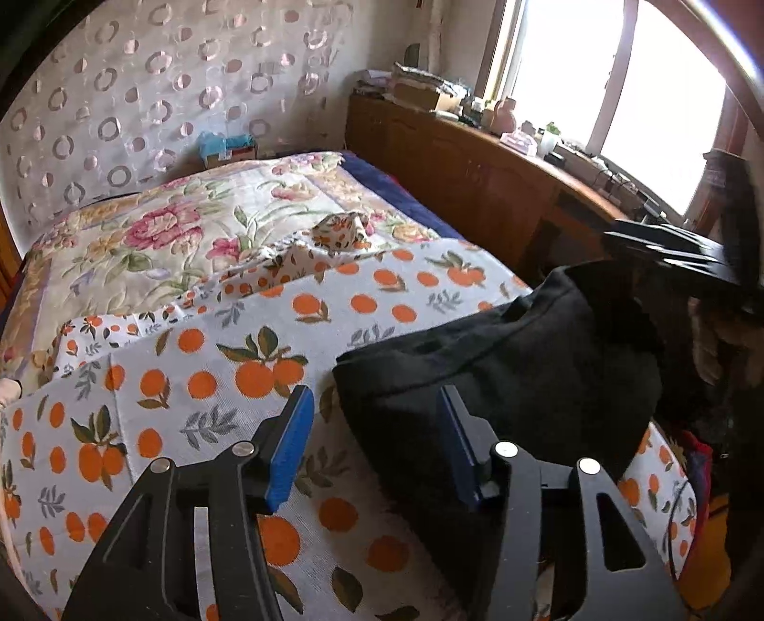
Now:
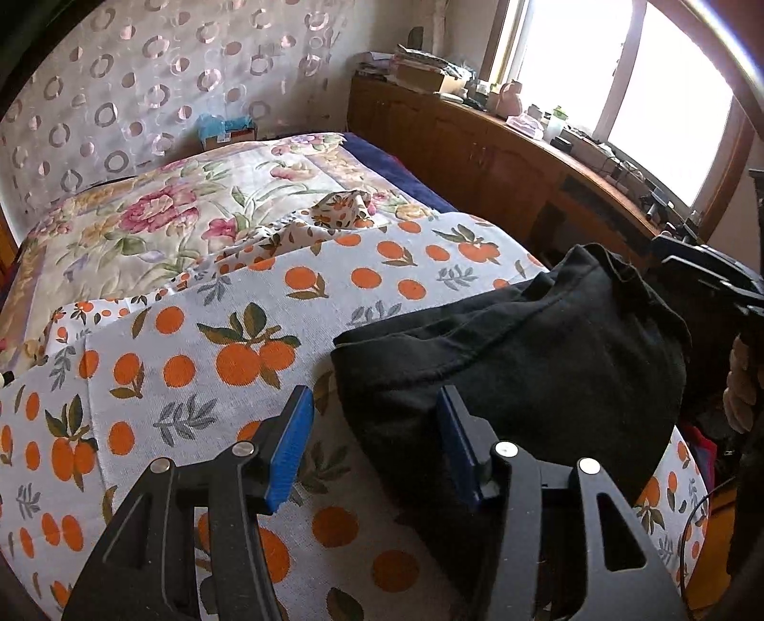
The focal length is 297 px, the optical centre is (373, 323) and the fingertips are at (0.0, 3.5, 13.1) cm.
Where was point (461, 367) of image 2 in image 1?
[445, 378]
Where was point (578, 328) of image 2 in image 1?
[552, 346]
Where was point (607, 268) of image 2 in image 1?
[583, 290]
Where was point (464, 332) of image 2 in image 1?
[448, 351]
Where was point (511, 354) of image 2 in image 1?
[491, 369]
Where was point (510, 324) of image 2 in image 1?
[489, 344]
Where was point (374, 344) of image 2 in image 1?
[370, 361]
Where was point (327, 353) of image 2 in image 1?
[330, 369]
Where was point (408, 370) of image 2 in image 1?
[399, 381]
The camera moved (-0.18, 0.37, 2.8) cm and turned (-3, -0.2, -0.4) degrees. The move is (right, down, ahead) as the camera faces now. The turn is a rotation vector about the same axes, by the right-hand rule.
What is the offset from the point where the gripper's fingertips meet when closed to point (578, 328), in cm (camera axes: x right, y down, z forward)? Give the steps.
Match in image 1: (552, 346)
Lens distortion: too large to triangulate
Depth: about 14.6 cm
Right of the camera: about 12.2 cm
Down from the camera: about 0.3 cm
From the fingertips = (right, down, depth) - fingertips = (12.2, 0.3, 14.6) - (0.0, 3.5, 13.1) = (12.2, -3.2, 1.5) cm
Between the fingers? no
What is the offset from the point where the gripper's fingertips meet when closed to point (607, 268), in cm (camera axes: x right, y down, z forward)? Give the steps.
Match in image 1: (583, 290)
Lens distortion: too large to triangulate
Depth: about 18.9 cm
Right of the camera: about 19.8 cm
Down from the camera: about -4.7 cm
From the fingertips = (right, down, depth) - fingertips = (19.8, -4.7, 18.9) - (0.0, 3.5, 13.1) = (19.8, -8.2, 5.8) cm
Between the fingers? no
